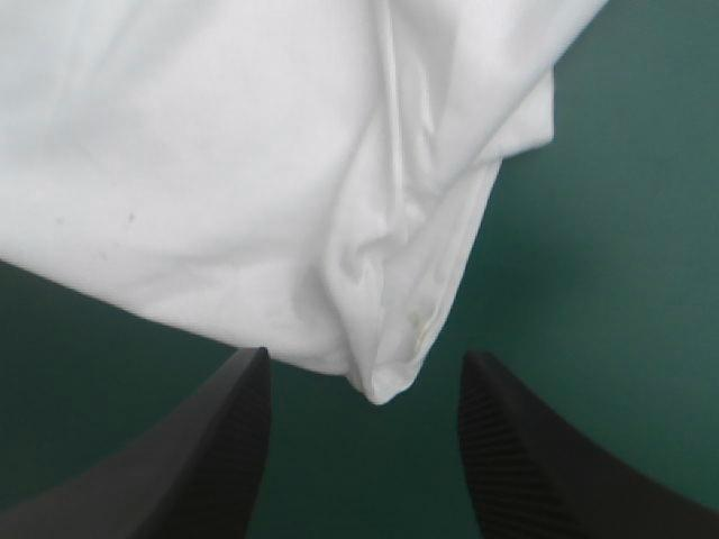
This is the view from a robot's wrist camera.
**is it lined up with the T-shirt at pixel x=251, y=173 within 2 cm or not
Answer yes or no.**
No.

**How far does the hand have to reach forward to get level with the T-shirt? Reply in plain English.**
It's 8.2 cm.

